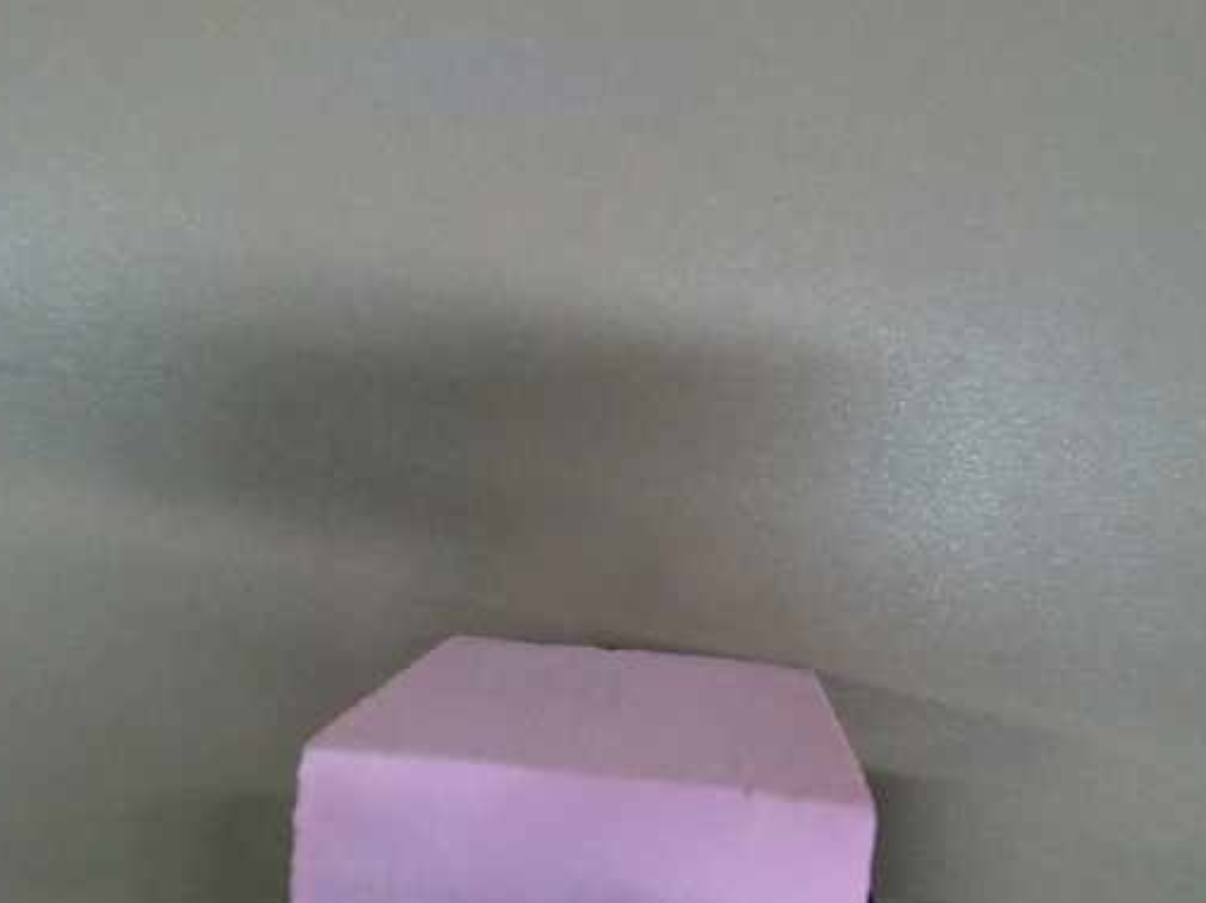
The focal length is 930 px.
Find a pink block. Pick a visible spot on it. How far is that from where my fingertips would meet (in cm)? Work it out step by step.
Where the fingertips would meet: pixel (604, 837), depth: about 16.4 cm
Pink block: pixel (576, 856), depth: about 10.3 cm
Forward = object depth - fingertip depth = 10.3 - 16.4 = -6.1 cm
Right of the fingertips: about 0.1 cm
Down from the fingertips: about -2.0 cm
Distance = sqrt(forward^2 + right^2 + down^2) = sqrt((-6.1)^2 + 0.1^2 + (-2.0)^2) = 6.4 cm
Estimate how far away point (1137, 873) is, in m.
0.157
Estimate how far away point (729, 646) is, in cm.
15.7
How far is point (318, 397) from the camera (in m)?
0.156
